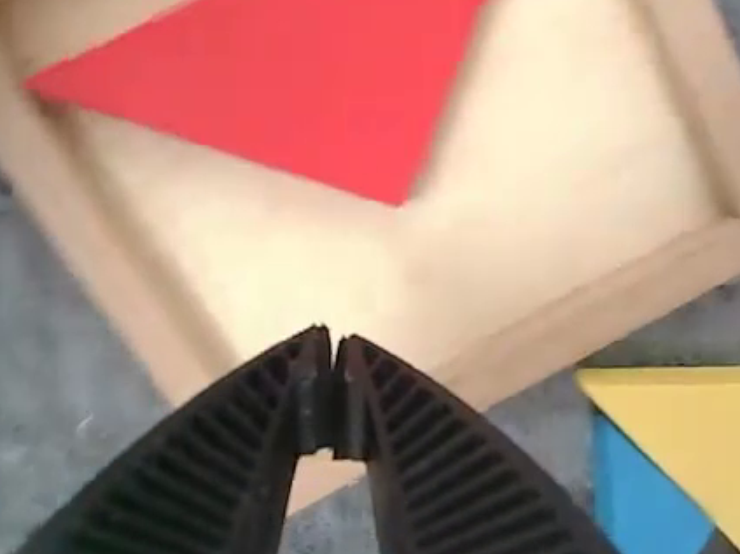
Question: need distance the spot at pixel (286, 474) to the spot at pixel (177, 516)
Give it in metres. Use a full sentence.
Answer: The estimated distance from the spot at pixel (177, 516) to the spot at pixel (286, 474) is 0.023 metres.

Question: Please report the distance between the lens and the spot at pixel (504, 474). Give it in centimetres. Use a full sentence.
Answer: Along the camera's viewing axis, the spot at pixel (504, 474) is 9.7 centimetres out.

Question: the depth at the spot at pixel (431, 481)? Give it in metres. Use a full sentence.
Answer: The camera sees the spot at pixel (431, 481) at a depth of 0.097 metres.

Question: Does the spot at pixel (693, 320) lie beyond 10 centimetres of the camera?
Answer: Yes

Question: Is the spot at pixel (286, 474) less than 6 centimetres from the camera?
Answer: No

